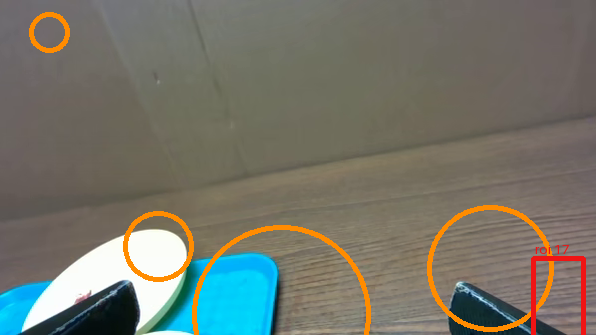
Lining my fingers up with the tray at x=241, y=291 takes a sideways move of 5.8 centimetres to the left.
